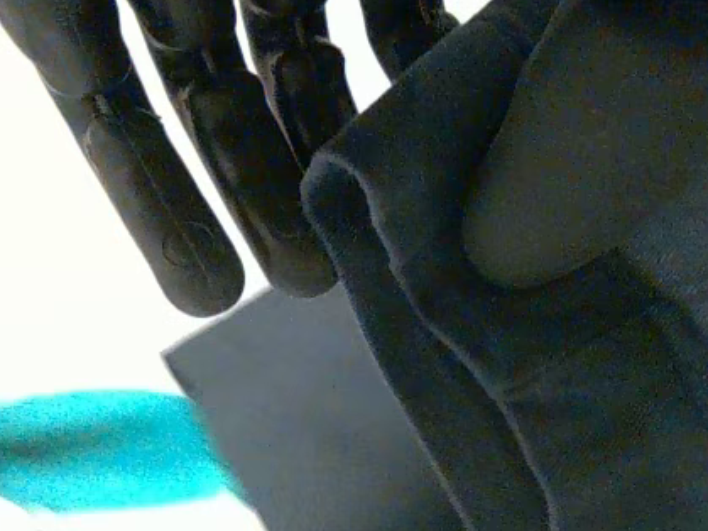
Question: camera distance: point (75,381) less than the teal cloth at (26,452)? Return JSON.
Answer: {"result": false}

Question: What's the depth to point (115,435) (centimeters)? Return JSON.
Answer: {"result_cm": 36.6}

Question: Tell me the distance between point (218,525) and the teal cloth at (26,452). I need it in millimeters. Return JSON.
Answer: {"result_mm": 176}

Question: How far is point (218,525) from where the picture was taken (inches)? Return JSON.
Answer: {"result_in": 11.2}

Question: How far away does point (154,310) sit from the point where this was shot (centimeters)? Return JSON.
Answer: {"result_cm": 56.4}

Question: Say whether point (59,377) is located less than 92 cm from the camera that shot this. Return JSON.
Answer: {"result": true}

